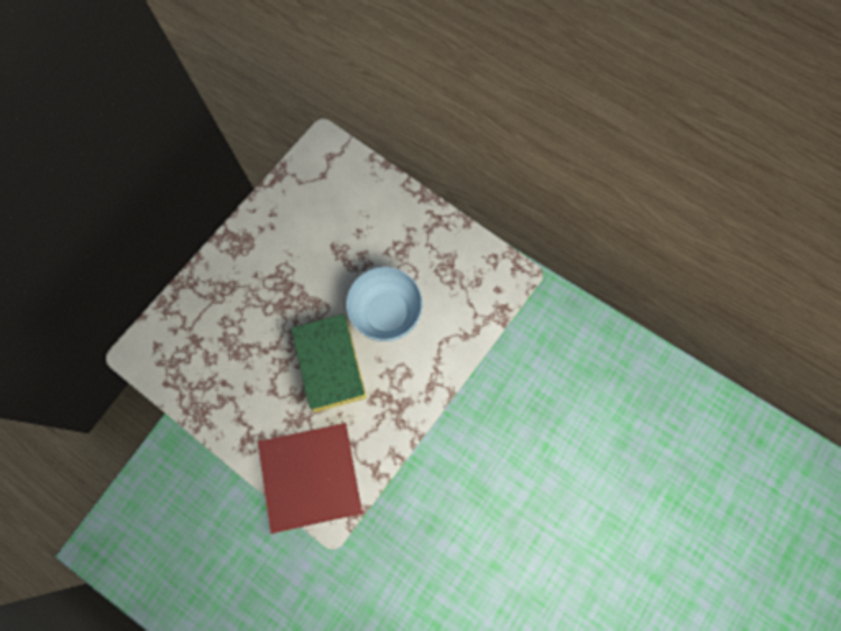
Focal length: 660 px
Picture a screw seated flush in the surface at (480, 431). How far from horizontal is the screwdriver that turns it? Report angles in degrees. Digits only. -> 90
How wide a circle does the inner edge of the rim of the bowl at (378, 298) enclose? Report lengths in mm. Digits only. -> 87
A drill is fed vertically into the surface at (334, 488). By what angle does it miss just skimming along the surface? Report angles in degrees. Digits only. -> 90
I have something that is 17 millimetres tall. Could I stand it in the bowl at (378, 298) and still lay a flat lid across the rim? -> Yes
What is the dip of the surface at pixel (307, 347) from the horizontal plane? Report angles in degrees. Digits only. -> 0
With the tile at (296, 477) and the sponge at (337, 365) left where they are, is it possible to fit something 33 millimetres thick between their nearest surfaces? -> No
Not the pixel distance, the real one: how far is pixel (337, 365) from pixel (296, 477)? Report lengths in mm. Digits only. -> 136
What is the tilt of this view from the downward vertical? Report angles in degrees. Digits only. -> 15
